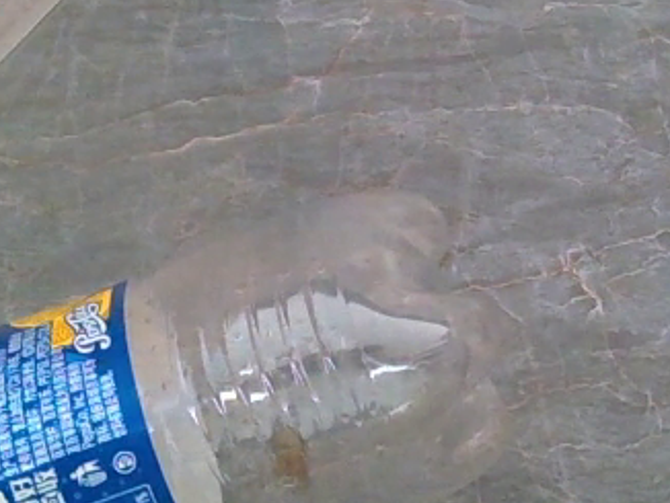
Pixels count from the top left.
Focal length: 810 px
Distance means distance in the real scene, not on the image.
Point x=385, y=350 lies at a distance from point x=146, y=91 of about 6.9 inches.
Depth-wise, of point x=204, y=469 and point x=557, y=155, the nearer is point x=204, y=469.
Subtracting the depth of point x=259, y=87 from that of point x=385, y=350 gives -5.2 inches.
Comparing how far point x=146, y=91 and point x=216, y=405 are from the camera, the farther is point x=146, y=91.
